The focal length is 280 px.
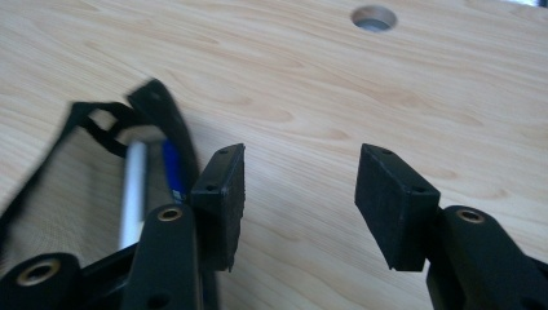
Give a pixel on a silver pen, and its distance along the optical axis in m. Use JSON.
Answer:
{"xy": [133, 187], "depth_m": 0.203}

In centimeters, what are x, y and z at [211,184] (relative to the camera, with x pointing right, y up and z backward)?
(-1.7, -0.8, -7.9)

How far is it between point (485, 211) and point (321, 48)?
0.202 metres

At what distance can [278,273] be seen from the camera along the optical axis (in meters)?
0.180

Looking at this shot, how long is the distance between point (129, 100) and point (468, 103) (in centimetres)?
26.9

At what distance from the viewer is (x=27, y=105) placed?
0.883 ft

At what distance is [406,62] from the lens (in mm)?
272

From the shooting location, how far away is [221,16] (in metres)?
0.328

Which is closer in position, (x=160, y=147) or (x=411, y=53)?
(x=160, y=147)

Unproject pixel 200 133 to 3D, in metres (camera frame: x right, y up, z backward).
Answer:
(-0.062, 0.018, -0.240)

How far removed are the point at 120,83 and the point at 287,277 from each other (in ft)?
0.792

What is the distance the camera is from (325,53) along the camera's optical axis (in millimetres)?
285

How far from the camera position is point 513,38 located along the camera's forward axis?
282 millimetres

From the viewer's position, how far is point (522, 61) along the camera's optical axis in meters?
0.264

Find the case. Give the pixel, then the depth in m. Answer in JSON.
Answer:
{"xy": [155, 102], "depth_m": 0.185}

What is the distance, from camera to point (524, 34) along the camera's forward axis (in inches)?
11.17

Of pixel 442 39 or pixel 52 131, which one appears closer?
pixel 52 131

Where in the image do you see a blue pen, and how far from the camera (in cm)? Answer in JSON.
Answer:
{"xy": [171, 171], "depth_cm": 21.9}

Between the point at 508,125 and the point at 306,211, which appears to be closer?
the point at 306,211

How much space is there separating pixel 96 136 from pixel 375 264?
0.695ft
